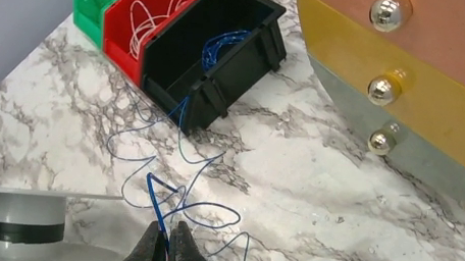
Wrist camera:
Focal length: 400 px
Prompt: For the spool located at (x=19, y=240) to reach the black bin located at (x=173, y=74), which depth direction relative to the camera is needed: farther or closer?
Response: farther

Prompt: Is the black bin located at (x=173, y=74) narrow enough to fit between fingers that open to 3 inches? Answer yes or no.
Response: no

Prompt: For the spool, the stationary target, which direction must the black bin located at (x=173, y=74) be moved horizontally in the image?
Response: left

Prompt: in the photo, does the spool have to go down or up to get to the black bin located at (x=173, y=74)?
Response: up

